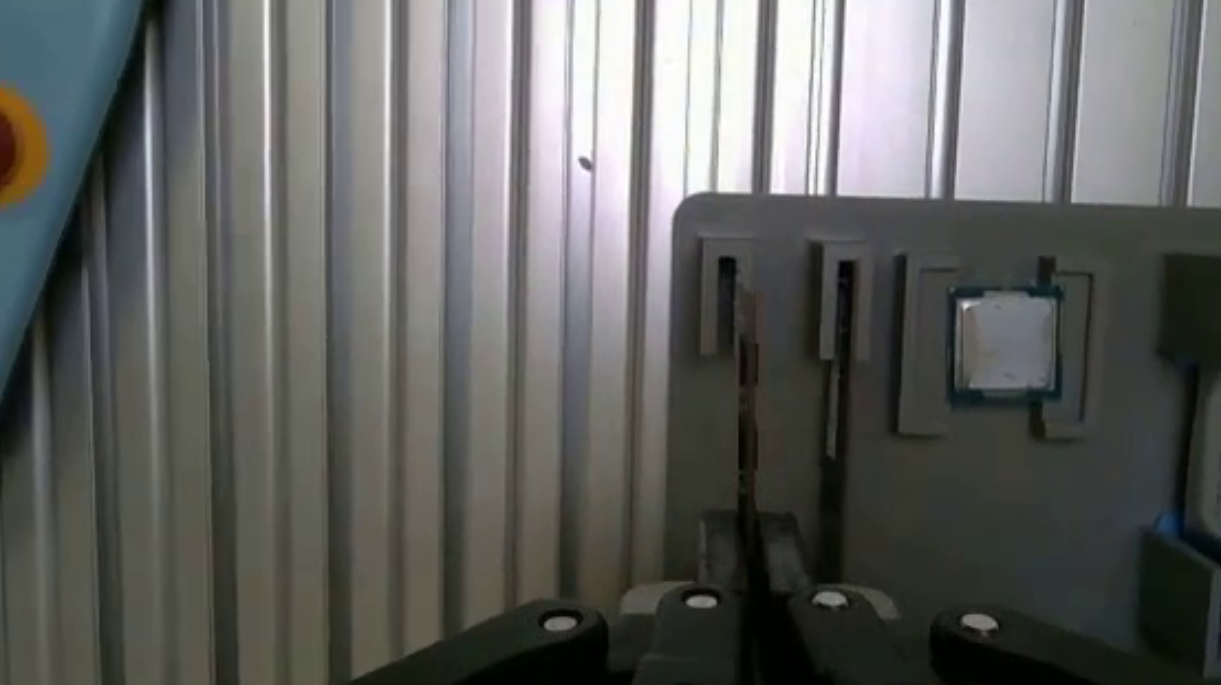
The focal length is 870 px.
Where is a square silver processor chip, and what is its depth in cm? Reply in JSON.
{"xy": [1006, 329], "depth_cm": 27.1}
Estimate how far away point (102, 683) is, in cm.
29.9
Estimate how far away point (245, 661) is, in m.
0.300
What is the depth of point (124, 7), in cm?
25.1
